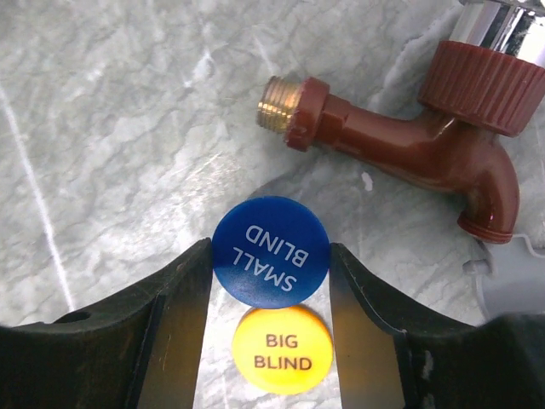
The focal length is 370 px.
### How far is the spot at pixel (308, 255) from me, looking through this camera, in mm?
147 millimetres.

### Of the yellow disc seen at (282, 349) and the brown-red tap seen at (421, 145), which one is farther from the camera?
The yellow disc.

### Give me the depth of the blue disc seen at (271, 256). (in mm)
148 millimetres.

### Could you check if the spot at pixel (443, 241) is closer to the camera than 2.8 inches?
No.

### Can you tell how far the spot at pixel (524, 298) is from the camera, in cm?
15.4 centimetres.

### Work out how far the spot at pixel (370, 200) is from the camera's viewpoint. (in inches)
6.2 inches.

